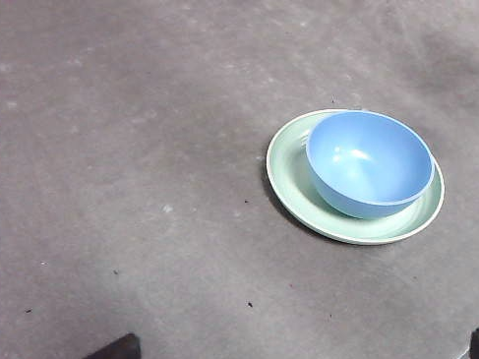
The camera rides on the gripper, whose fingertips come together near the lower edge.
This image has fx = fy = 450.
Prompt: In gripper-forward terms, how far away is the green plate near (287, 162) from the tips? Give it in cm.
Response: About 39.4cm along the axis.

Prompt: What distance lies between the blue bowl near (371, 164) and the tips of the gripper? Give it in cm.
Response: About 41.2cm straight-line.

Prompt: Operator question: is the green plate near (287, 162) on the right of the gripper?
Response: No

